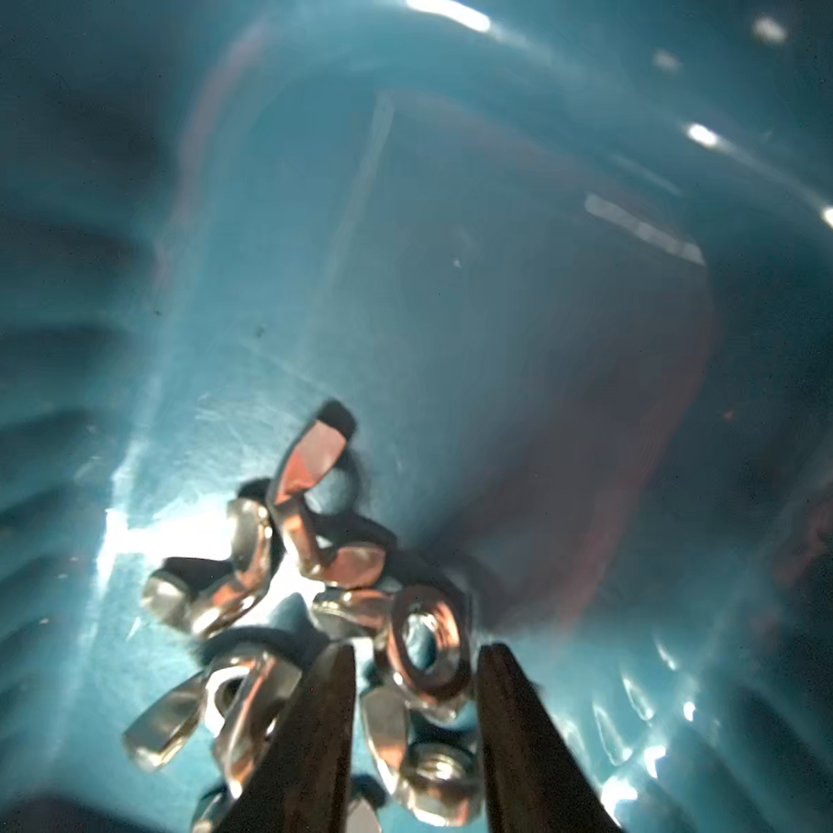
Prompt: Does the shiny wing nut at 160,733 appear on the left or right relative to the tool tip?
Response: left

